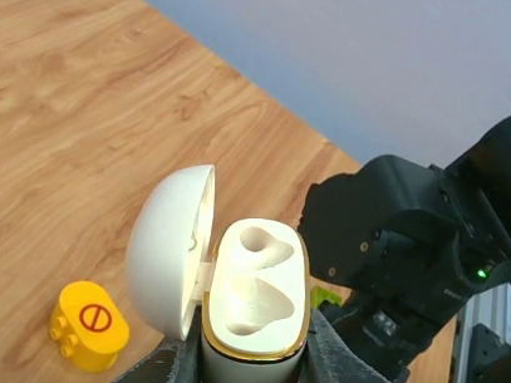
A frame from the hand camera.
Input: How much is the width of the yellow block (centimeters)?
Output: 4.9 cm.
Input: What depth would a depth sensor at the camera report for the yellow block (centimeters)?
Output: 39.3 cm.
